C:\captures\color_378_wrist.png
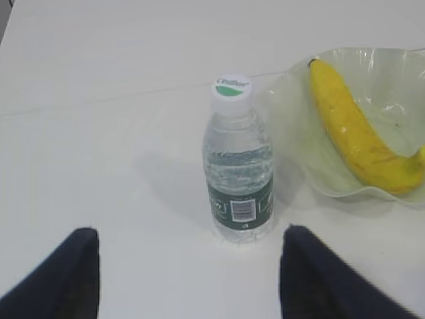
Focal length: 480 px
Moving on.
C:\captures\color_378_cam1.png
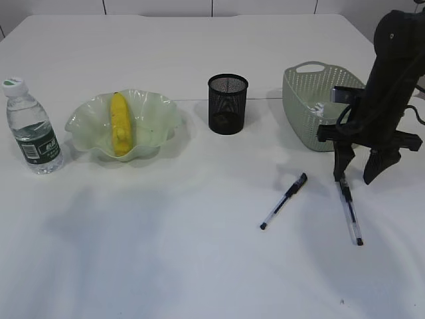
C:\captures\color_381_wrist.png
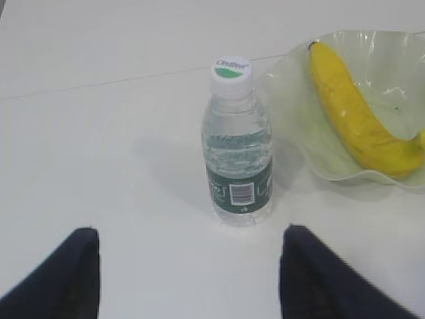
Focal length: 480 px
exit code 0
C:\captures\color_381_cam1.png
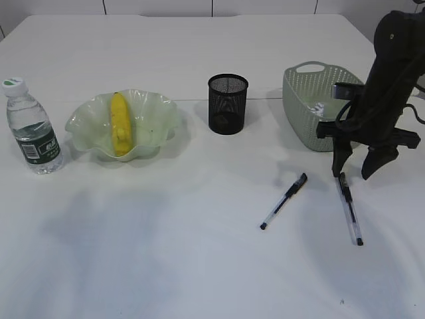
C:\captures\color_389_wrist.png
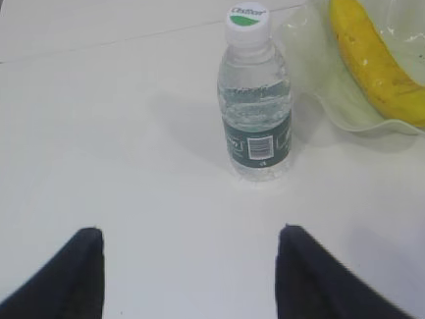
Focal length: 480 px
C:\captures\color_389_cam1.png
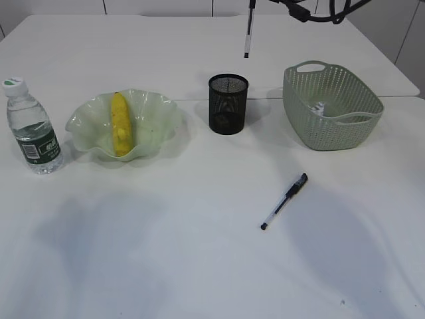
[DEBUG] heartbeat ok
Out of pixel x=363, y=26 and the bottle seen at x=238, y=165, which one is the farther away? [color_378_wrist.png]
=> pixel x=363, y=26
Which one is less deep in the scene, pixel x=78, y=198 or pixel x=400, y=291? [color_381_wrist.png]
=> pixel x=400, y=291
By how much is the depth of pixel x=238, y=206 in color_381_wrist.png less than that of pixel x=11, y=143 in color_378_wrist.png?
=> 0.152 m
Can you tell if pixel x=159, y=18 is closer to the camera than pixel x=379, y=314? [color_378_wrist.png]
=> no
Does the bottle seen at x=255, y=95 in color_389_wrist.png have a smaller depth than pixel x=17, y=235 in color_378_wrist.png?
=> yes
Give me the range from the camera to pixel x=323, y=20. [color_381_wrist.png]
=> 0.641 m
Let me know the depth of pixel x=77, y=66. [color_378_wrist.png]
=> 0.668 m
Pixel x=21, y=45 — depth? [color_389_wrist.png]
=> 0.620 m
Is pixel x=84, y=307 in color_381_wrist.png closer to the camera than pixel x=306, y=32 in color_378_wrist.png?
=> yes
